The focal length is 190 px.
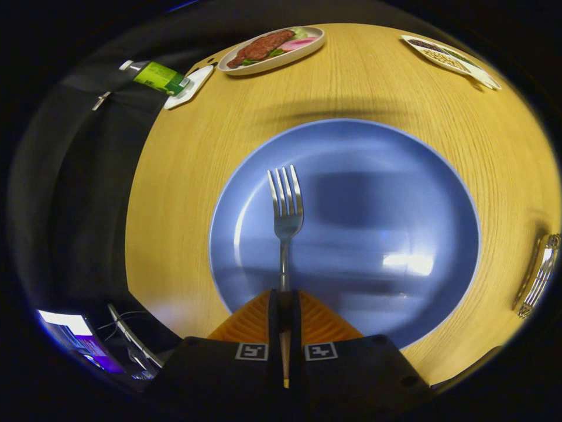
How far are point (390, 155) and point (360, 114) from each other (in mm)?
60

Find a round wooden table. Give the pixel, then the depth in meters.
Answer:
[188, 175], 0.239 meters

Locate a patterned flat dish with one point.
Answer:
(449, 58)

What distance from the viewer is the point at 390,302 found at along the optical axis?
109 millimetres

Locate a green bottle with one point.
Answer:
[158, 77]

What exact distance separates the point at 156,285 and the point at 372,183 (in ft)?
1.152

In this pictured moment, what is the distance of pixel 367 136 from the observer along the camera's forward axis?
132 millimetres

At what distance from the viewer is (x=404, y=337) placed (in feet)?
0.283

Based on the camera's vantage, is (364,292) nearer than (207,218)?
Yes

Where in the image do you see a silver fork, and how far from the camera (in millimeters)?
[286, 211], 157 millimeters

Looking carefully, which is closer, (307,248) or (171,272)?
(307,248)

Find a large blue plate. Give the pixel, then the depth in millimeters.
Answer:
(411, 193), 116 millimeters

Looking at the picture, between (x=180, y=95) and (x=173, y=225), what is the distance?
35.6 centimetres

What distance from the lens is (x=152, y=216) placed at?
272 mm

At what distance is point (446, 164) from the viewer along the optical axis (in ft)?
0.299

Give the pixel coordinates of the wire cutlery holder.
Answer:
[538, 275]

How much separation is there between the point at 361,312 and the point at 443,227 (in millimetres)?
94

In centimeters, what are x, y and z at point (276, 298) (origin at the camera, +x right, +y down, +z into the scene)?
(-0.4, 7.1, 12.4)

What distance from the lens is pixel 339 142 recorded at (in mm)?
144

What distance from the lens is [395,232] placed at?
11.9cm

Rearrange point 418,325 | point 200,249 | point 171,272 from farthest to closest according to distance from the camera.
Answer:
point 171,272
point 200,249
point 418,325

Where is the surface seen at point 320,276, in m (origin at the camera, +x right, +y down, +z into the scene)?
(0.030, 0.057, 0.137)

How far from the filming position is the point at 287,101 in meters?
0.189
